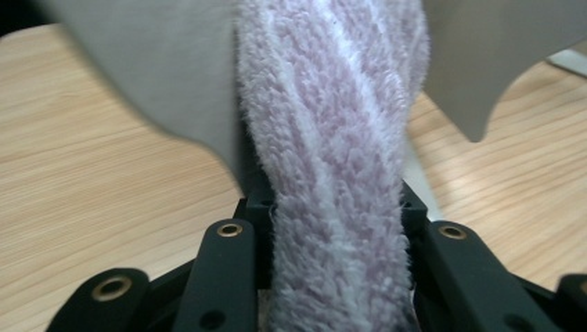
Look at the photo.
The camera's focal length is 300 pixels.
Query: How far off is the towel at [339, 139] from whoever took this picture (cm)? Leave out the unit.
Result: 7.6
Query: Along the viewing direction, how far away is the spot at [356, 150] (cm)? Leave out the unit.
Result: 7.5
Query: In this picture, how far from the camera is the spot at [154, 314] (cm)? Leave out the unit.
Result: 6.2
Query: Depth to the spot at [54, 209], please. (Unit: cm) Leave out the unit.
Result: 17.2
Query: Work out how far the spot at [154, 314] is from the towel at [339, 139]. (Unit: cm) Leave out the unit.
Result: 5.7
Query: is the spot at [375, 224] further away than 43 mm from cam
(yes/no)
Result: Yes.
